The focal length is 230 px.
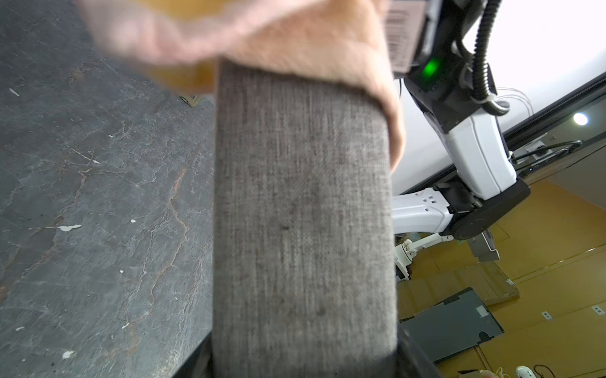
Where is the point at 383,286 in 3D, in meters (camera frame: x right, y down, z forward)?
(0.025, 0.028, 0.069)

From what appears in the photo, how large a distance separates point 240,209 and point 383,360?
6.1 centimetres

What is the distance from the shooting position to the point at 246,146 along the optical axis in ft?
0.214

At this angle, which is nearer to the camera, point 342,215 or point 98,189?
point 342,215

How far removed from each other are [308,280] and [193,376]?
4.6 cm

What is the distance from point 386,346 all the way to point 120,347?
0.817ft

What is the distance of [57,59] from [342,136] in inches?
16.98

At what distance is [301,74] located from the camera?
2.48 inches

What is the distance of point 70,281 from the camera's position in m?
0.203

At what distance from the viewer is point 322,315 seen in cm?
6.8

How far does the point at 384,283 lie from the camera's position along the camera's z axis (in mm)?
70

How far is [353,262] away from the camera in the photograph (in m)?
0.068

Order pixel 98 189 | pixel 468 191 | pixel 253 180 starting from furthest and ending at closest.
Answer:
1. pixel 468 191
2. pixel 98 189
3. pixel 253 180

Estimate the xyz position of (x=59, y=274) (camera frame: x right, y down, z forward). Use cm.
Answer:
(-20.9, 6.9, 20.0)

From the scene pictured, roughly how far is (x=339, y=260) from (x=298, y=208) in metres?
0.019

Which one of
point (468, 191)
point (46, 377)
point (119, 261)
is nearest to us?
point (46, 377)

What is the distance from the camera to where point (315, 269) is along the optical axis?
0.222 feet

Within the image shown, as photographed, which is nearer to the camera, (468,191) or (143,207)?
(143,207)

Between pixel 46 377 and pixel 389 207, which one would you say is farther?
pixel 46 377

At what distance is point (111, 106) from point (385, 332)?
0.425 meters

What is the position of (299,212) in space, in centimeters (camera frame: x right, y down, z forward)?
(-0.1, 0.7, 6.7)

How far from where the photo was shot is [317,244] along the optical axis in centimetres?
6.7

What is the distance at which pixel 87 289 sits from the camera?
20.9 cm
